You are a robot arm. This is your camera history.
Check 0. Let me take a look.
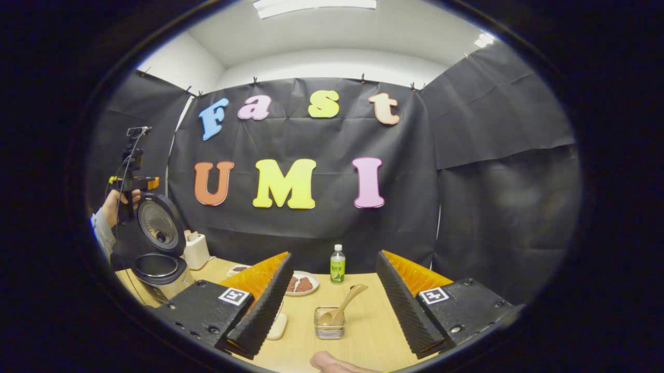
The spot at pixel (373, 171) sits 90.8 centimetres from the camera.
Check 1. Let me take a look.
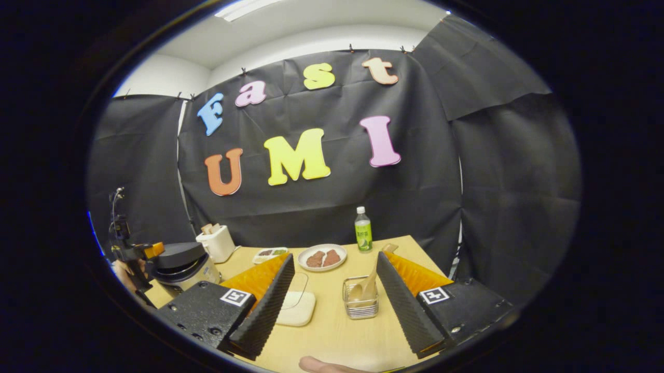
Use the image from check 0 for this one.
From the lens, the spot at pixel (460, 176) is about 71.5 centimetres away.
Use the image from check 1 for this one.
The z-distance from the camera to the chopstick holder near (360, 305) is 26.9 centimetres.
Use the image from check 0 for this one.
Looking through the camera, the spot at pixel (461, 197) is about 70.3 centimetres away.
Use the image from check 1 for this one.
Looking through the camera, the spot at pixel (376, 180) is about 83.4 centimetres away.
